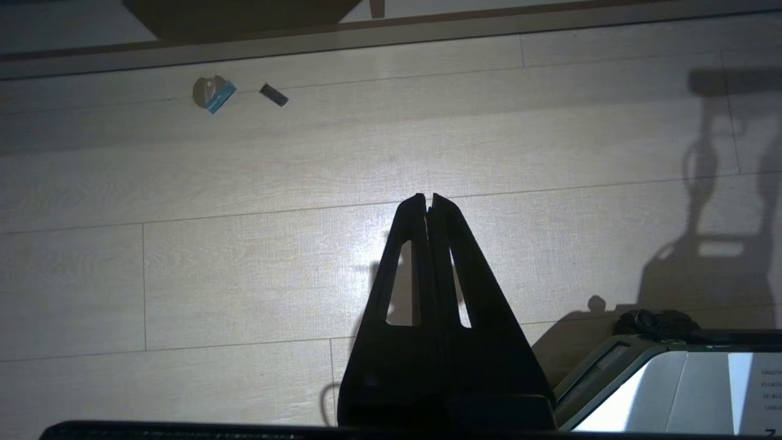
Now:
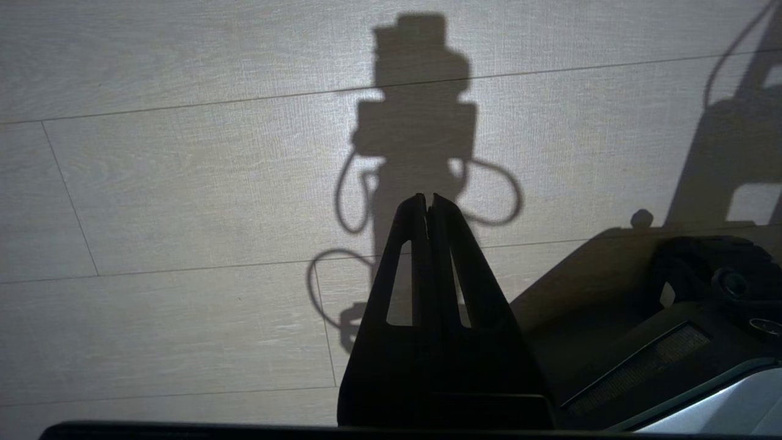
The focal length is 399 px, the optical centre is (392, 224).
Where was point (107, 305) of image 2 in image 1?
[144, 380]
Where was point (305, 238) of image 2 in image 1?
[325, 318]
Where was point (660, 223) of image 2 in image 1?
[612, 308]
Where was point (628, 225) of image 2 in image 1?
[586, 308]
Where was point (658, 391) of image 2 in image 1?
[599, 387]
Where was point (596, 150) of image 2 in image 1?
[549, 248]
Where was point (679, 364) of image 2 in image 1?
[612, 367]
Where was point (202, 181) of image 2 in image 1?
[250, 269]
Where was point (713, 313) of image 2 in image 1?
[635, 336]
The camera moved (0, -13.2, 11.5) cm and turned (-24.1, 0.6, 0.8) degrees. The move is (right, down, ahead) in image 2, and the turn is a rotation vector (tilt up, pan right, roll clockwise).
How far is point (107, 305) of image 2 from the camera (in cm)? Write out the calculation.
In image 1: (144, 380)
Lens distortion: small
With the camera's turn undone = (144, 380) rotated by (24.1, -0.6, -0.8) degrees = (157, 208)
Shift in y = 208 - 305 = -97 px
Pixels from centre = 208 - 224 = -16 px
Depth = (focal length * move down - pixels from centre * move ahead) / shift = (399 * (-13.2) - (-16) * 11.5) / (-97) = (-5266.8 - (-184)) / (-97) = -5082.8 / (-97) = 52.4 cm
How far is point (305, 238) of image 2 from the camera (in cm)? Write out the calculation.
In image 1: (325, 318)
Lens distortion: small
With the camera's turn undone = (325, 318) rotated by (24.1, -0.6, -0.8) degrees = (321, 149)
Shift in y = 149 - 238 = -89 px
Pixels from centre = 149 - 224 = -75 px
Depth = (focal length * move down - pixels from centre * move ahead) / shift = (399 * (-13.2) - (-75) * 11.5) / (-89) = (-5266.8 - (-862.5)) / (-89) = -4404.3 / (-89) = 49.5 cm
